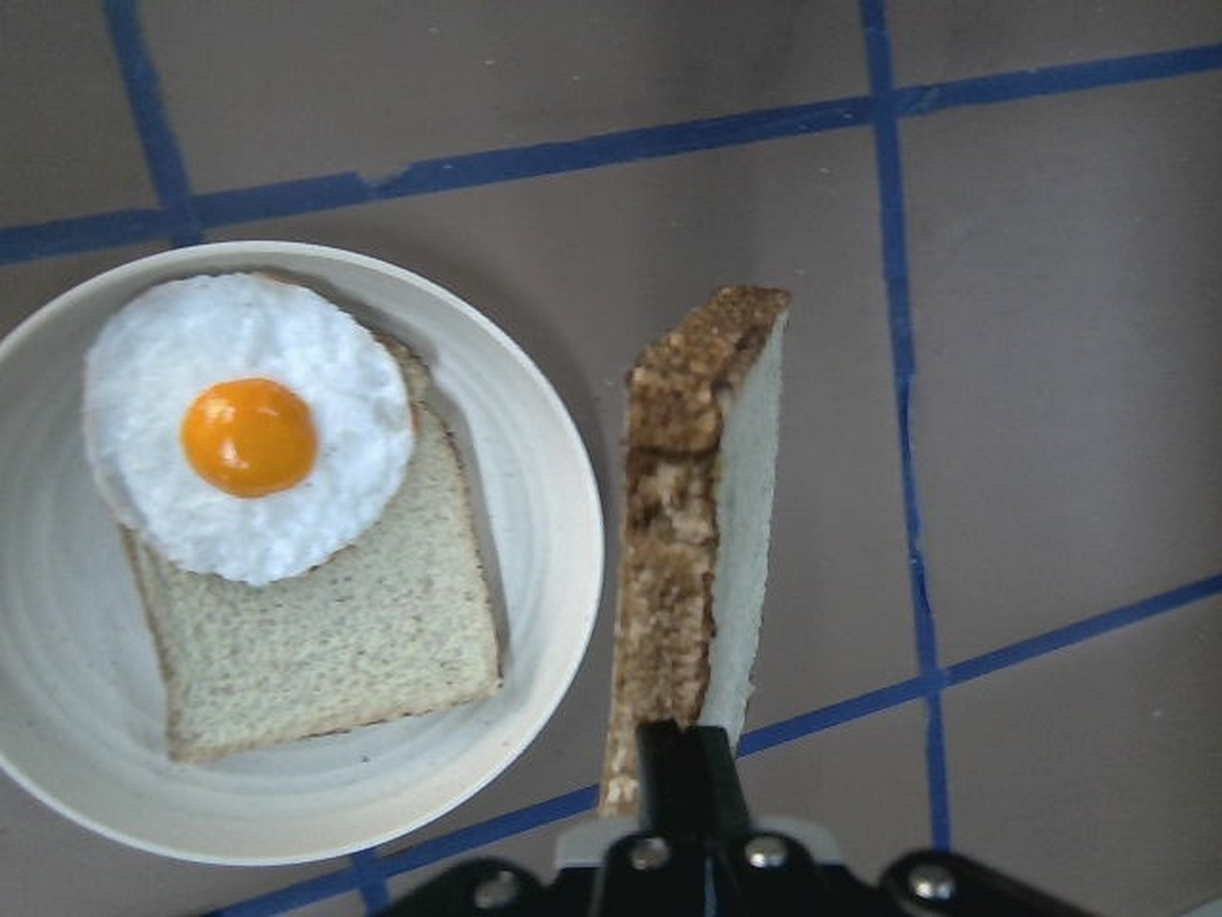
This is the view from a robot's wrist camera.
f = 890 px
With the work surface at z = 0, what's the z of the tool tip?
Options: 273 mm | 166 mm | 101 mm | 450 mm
166 mm
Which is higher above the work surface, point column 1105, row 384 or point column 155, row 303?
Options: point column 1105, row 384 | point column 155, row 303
point column 155, row 303
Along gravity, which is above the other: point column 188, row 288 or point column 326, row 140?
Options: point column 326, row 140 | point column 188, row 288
point column 188, row 288
